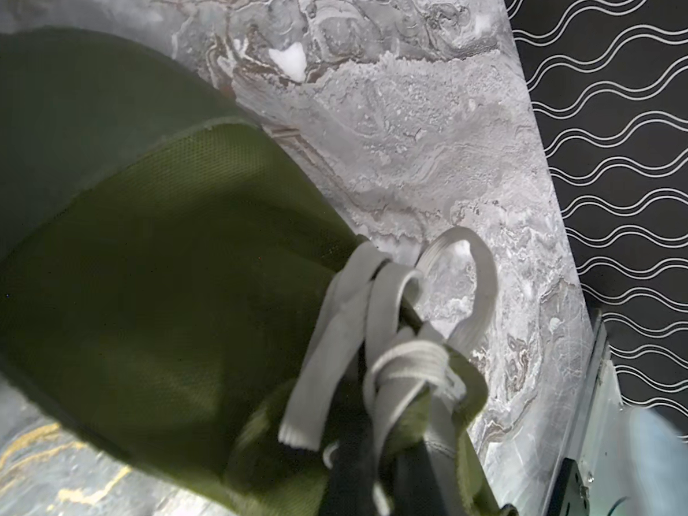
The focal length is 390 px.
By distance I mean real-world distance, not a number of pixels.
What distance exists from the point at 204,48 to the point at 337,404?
0.463ft

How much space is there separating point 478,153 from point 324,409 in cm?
26.8

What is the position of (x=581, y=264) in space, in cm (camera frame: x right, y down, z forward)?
(31.9, 0.8, 49.0)

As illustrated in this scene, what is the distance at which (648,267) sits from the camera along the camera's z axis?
1.417 ft

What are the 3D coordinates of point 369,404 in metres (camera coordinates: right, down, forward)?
(0.006, 0.030, 0.091)

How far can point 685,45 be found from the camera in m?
0.311

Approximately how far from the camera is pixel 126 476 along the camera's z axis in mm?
145

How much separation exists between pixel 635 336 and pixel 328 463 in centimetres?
55.7

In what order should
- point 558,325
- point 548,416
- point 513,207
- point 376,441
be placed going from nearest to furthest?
point 376,441 → point 513,207 → point 548,416 → point 558,325

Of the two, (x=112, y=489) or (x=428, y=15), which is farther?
(x=428, y=15)

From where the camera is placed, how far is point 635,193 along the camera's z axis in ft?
1.319

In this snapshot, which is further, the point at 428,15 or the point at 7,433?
the point at 428,15

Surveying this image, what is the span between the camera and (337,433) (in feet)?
0.310

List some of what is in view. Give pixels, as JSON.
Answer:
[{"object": "olive green shoe", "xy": [127, 257]}]

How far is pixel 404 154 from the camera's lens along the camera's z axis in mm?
243

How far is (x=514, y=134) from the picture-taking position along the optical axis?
353 millimetres

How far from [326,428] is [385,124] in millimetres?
182

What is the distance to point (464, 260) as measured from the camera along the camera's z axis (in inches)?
11.20
